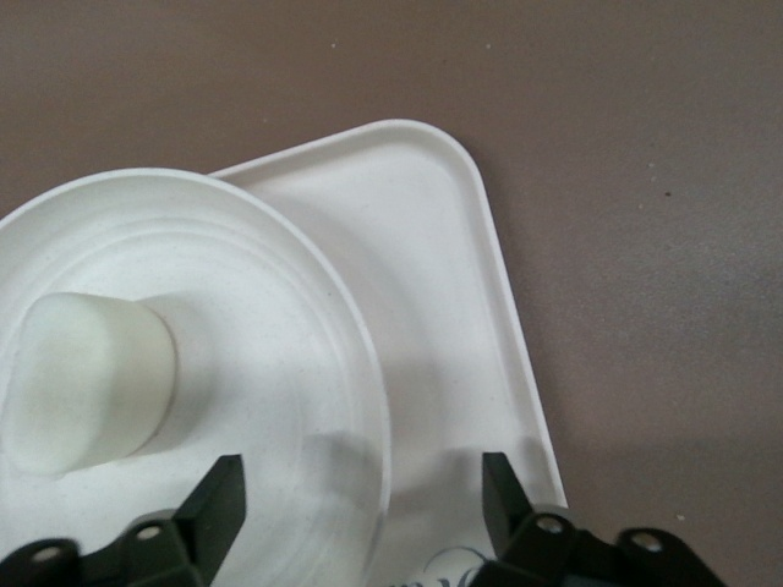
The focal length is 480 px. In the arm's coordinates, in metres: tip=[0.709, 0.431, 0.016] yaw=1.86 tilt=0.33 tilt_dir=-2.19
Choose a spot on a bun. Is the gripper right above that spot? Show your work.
Bun: pixel (86, 380)
Going straight down, the gripper lands at: (367, 464)
Gap right in the picture ~ -0.079 m
Gap up in the picture ~ 0.032 m
Picture right, in the arm's axes = (cos(yaw), sin(yaw)) = (cos(1.86), sin(1.86)) = (-0.285, 0.958)
Picture up, in the arm's axes = (-sin(yaw), cos(yaw)) = (-0.958, -0.285)
Move = gap right * picture right + gap up * picture up = -0.079 * (-0.285, 0.958) + 0.032 * (-0.958, -0.285) = (-0.008, -0.085) m
New position = tip + move = (0.709, 0.431) + (-0.008, -0.085) = (0.701, 0.346) m
Length of the move = sqrt((-0.008)**2 + (-0.085)**2) = 0.085 m
Lined up (within 0.02 m)? 0.085 >= 0.02, so no
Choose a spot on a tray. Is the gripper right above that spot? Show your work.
Tray: pixel (421, 246)
Going straight down, the gripper lands at: (367, 464)
Gap right in the picture ~ 0.021 m
Gap up in the picture ~ 0.079 m
Picture right, in the arm's axes = (cos(yaw), sin(yaw)) = (cos(1.86), sin(1.86)) = (-0.285, 0.958)
Picture up, in the arm's axes = (-sin(yaw), cos(yaw)) = (-0.958, -0.285)
Move = gap right * picture right + gap up * picture up = 0.021 * (-0.285, 0.958) + 0.079 * (-0.958, -0.285) = (-0.082, -0.002) m
New position = tip + move = (0.709, 0.431) + (-0.082, -0.002) = (0.627, 0.429) m
Length of the move = sqrt((-0.082)**2 + (-0.002)**2) = 0.082 m
Lined up (within 0.02 m)? 0.082 >= 0.02, so no
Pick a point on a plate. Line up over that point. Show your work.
Plate: pixel (246, 280)
Going straight down, the gripper lands at: (367, 464)
Gap right in the picture ~ -0.047 m
Gap up in the picture ~ 0.068 m
Picture right, in the arm's axes = (cos(yaw), sin(yaw)) = (cos(1.86), sin(1.86)) = (-0.285, 0.958)
Picture up, in the arm's axes = (-sin(yaw), cos(yaw)) = (-0.958, -0.285)
Move = gap right * picture right + gap up * picture up = -0.047 * (-0.285, 0.958) + 0.068 * (-0.958, -0.285) = (-0.052, -0.064) m
New position = tip + move = (0.709, 0.431) + (-0.052, -0.064) = (0.657, 0.367) m
Length of the move = sqrt((-0.052)**2 + (-0.064)**2) = 0.082 m
Lined up before the move (within 0.02 m)? 0.082 >= 0.02, so no
